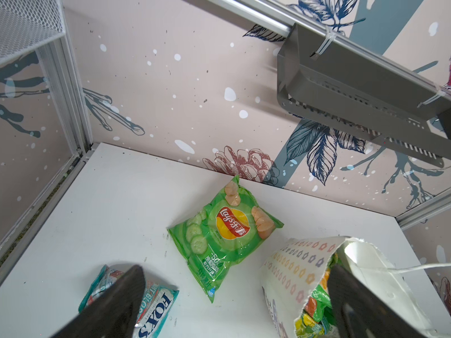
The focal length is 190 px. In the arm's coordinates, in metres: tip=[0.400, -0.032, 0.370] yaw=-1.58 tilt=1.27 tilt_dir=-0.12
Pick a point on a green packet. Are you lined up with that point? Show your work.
Green packet: pixel (216, 238)
Where the gripper would land if it went straight down: below the picture
Offset right in the picture ≈ 0.068 m
Offset up in the picture ≈ 0.154 m
Picture right, in the arm's axes = (cos(yaw), sin(yaw)) = (cos(-1.58), sin(-1.58)) = (-0.009, -1.000)
Picture up, in the arm's axes = (-sin(yaw), cos(yaw)) = (1.000, -0.009)
Move = offset right × picture right + offset up × picture up = 0.068 × (-0.009, -1.000) + 0.154 × (1.000, -0.009) = (0.153, -0.069) m
New position = tip + move = (0.400, -0.032) + (0.153, -0.069) = (0.553, -0.101) m
Length of the move = √(0.153² + (-0.069)²) = 0.168 m
Lined up (within 0.02 m)? 0.168 ≥ 0.02, so no
